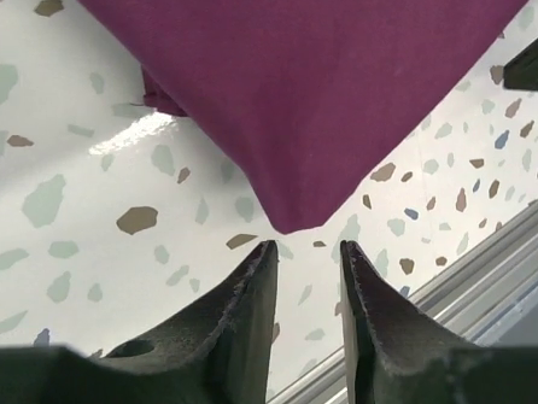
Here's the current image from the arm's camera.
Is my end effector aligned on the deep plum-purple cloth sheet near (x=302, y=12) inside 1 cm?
No
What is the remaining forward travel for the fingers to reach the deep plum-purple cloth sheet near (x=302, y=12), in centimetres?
10.6 cm
